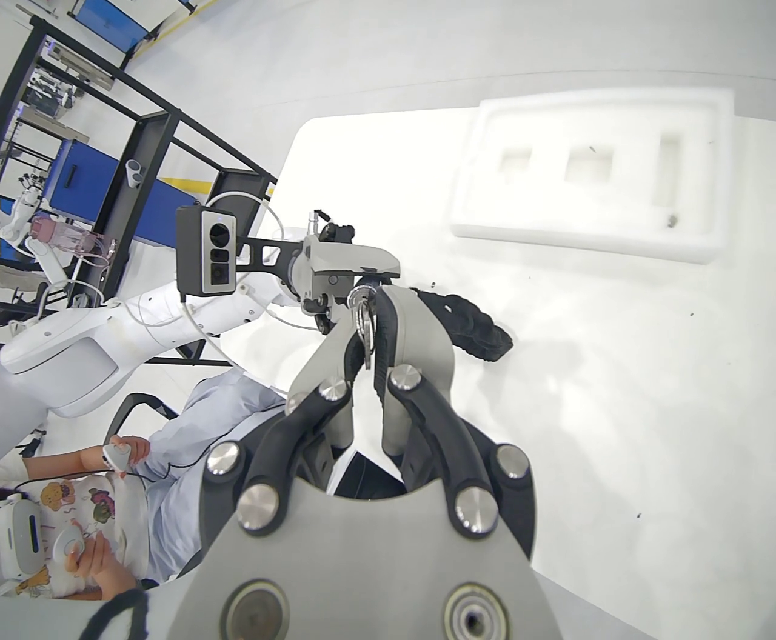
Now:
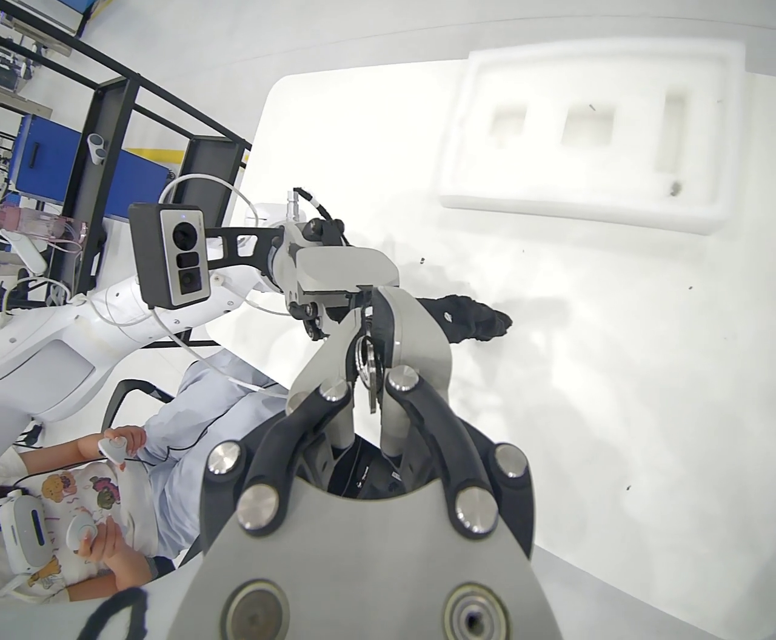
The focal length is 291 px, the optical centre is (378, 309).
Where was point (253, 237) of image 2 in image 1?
[277, 249]
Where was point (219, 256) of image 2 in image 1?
[246, 262]
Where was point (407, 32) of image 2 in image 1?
[424, 84]
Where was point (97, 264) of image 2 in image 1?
[117, 283]
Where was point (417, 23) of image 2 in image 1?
[433, 77]
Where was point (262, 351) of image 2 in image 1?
[272, 367]
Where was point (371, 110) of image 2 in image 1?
[390, 149]
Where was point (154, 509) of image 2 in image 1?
[148, 527]
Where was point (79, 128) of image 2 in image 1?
[116, 155]
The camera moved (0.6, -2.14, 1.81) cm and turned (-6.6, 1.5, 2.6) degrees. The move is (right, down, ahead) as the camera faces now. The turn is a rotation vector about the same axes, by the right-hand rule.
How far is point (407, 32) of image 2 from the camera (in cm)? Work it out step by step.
Match in image 1: (424, 84)
Lens distortion: too large to triangulate
Depth ~ 113.4 cm
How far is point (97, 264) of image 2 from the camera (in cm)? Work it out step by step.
Match in image 1: (117, 283)
Lens distortion: too large to triangulate
Depth ~ 240.6 cm
